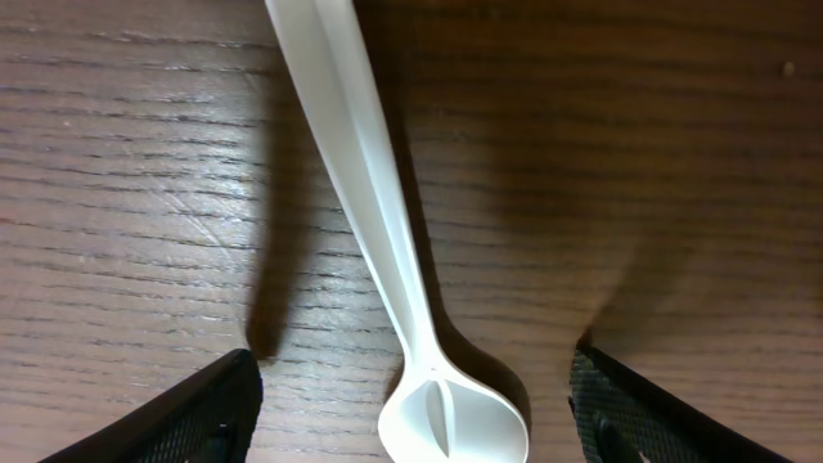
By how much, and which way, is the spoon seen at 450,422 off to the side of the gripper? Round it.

right by 1 cm

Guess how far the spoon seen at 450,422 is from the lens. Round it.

about 10 cm

